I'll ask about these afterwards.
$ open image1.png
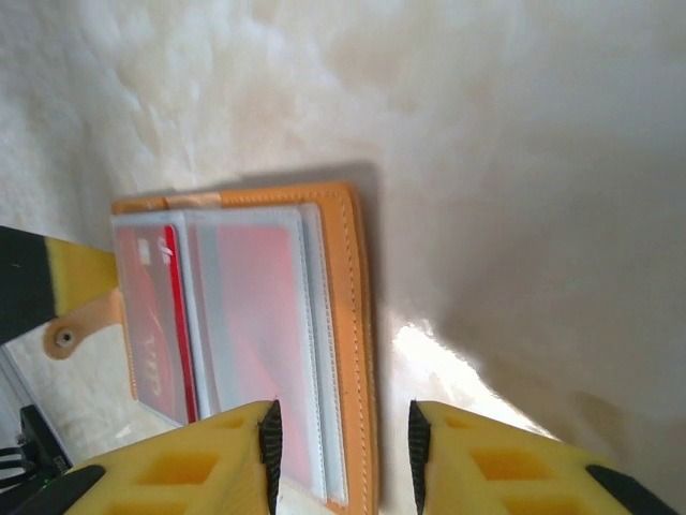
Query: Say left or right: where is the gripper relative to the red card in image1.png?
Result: right
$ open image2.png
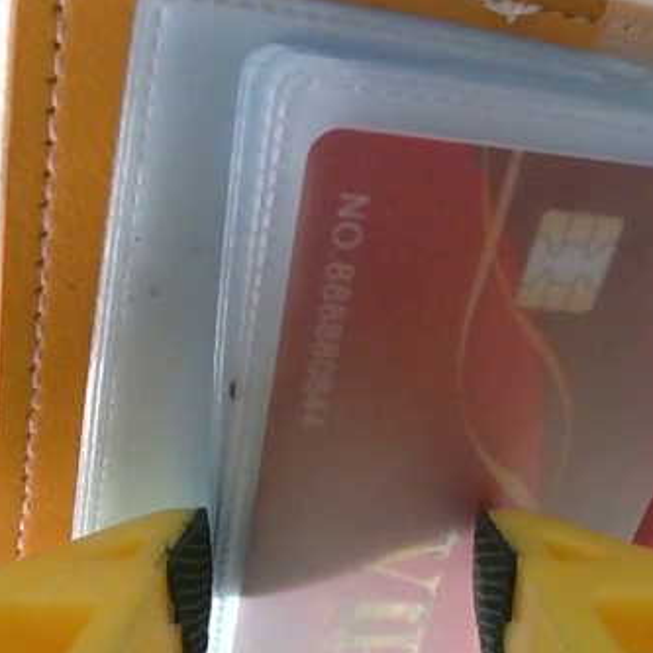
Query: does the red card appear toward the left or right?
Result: right
